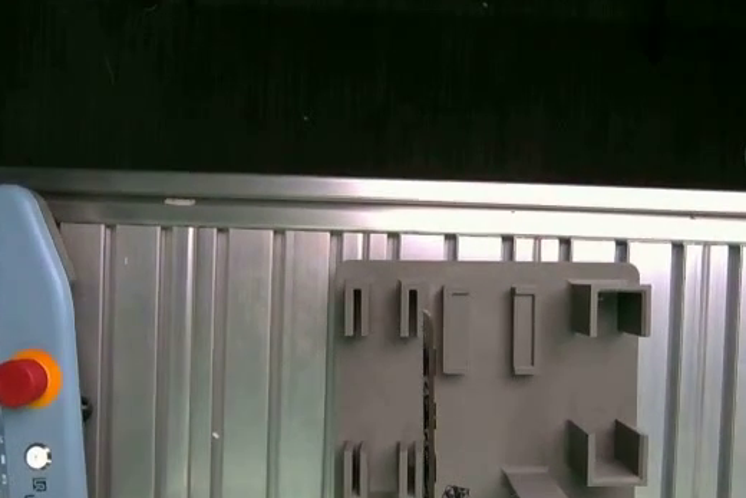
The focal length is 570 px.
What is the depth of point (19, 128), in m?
1.173
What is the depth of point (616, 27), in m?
1.158
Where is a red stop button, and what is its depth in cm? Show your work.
Position in the image: (17, 381)
Endpoints: (18, 359), (18, 406)
Size in pixels = 406 − 359 = 47 px
Physical size ≈ 2.8 cm
Depth = focal length × physical size ÷ size in pixels = 570 × 2.8 ÷ 47 = 34.0 cm
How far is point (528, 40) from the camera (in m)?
1.159
